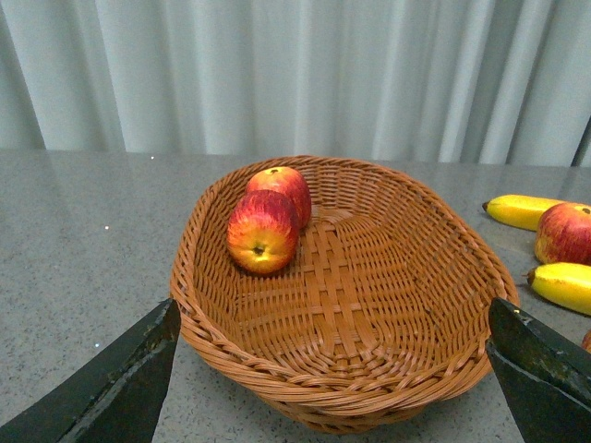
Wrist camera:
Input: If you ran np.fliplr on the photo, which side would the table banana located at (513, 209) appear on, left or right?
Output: left
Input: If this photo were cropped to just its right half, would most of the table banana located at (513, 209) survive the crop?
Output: yes
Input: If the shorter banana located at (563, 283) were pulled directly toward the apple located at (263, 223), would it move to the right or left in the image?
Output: left
